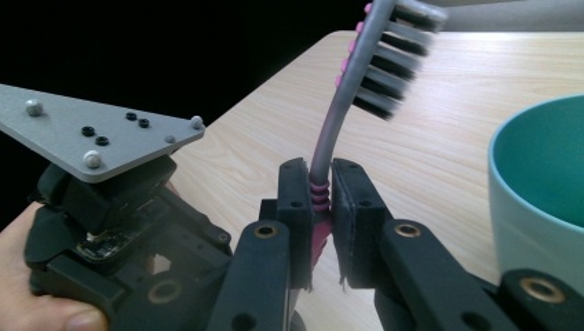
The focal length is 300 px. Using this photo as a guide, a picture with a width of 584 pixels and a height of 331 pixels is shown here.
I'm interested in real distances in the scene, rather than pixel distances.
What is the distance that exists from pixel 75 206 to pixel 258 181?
249 mm

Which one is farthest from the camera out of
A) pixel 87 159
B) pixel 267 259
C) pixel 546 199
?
pixel 546 199

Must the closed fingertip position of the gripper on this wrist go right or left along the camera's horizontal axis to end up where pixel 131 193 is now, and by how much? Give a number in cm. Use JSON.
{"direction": "left", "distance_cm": 7.9}

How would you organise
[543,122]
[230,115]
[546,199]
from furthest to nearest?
1. [230,115]
2. [546,199]
3. [543,122]

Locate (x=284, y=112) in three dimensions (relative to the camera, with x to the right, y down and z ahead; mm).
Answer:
(-11, -81, 464)

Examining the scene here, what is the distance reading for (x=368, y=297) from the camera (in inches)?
8.64

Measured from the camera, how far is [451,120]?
0.313m

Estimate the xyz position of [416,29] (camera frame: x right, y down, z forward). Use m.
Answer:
(0.033, -0.036, 0.078)

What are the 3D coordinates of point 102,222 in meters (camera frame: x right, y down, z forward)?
(-0.081, 0.025, 0.127)

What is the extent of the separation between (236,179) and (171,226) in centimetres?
22.3

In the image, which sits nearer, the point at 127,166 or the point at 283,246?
the point at 283,246

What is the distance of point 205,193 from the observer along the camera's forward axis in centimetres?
39.5

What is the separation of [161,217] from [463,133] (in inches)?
11.07

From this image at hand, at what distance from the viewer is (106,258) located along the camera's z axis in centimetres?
13.4

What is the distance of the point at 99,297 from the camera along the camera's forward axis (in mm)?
124

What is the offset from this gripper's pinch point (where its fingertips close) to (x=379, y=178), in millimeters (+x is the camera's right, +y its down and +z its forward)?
(78, 7, 184)

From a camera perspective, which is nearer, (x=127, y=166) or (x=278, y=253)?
(x=278, y=253)

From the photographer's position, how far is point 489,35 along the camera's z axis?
1.286 ft

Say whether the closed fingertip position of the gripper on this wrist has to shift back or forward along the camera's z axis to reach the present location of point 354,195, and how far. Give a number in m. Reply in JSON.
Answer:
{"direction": "back", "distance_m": 0.031}

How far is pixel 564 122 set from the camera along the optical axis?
0.157 m

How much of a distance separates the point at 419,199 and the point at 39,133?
0.258 meters

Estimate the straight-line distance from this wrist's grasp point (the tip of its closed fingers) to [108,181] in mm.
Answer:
86

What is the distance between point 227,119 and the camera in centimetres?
52.5

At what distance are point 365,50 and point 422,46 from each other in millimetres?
15

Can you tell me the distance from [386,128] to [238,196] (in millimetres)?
191

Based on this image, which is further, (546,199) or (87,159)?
(546,199)

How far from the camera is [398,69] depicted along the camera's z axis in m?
0.081
